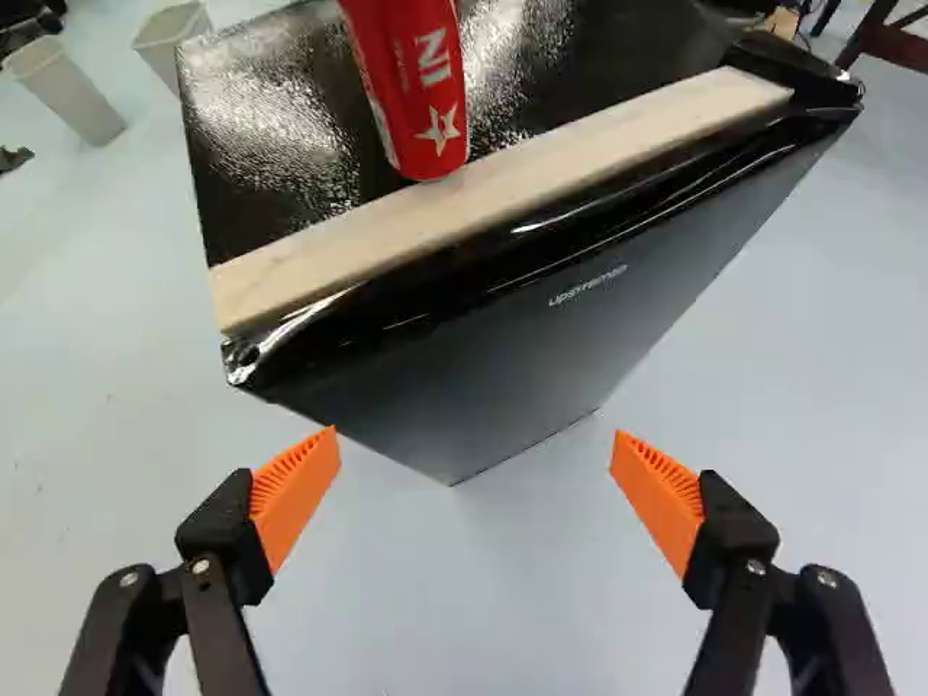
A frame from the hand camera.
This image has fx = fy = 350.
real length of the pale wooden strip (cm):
42.5
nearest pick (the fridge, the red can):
red can
